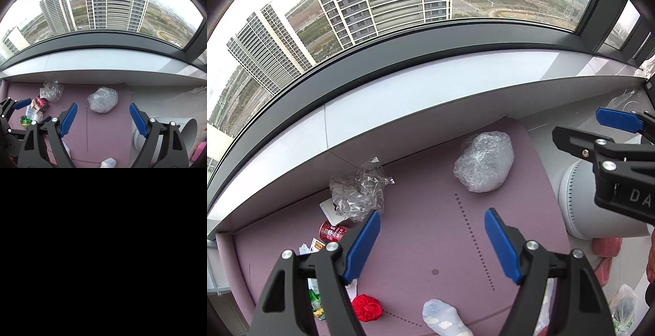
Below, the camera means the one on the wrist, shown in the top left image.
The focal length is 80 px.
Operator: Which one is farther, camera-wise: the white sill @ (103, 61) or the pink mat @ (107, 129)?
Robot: the pink mat
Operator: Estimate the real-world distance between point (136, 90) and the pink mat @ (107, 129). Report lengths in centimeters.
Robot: 25.2cm
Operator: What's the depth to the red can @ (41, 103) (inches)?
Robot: 13.3in
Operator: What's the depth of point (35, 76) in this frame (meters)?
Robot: 0.324m
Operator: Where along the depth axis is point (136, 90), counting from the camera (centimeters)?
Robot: 40.9cm
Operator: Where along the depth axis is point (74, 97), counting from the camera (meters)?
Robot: 0.399m
